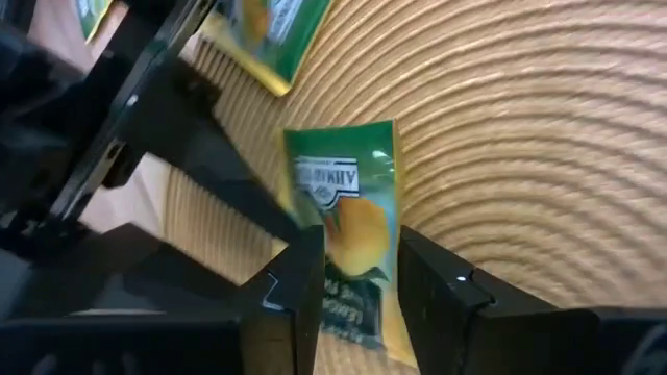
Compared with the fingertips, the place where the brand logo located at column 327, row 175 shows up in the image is higher.
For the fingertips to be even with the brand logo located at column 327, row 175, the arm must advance 1cm.
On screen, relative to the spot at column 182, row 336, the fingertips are higher.
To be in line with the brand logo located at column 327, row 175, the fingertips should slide 1cm to the left.
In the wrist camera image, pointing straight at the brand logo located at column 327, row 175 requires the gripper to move up.
